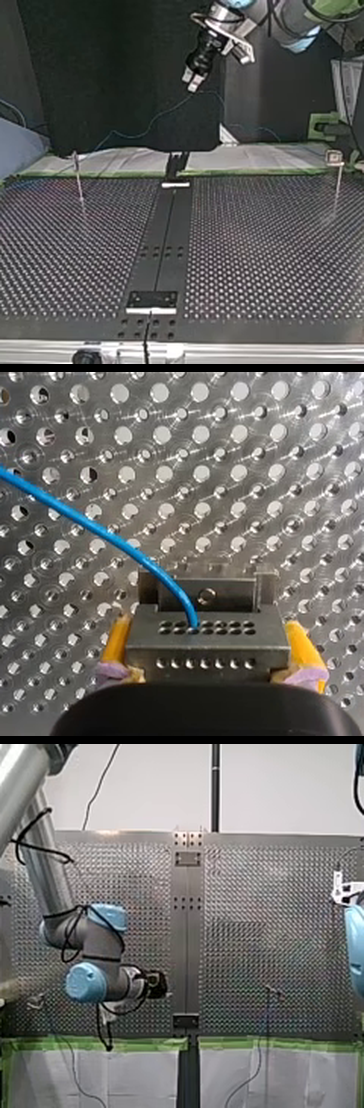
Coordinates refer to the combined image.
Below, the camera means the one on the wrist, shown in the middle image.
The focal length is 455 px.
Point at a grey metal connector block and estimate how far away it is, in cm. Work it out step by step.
Position in the image: (205, 641)
Edge pixels: (129, 627), (284, 627)
Span in pixels = 284 - 129 = 155 px
True span ≈ 4.1 cm
Depth = focal length · true span / span in pixels = 455 · 4.1 / 155 = 12.0 cm
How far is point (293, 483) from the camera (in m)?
0.24
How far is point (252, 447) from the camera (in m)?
0.24
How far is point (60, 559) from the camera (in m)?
0.26
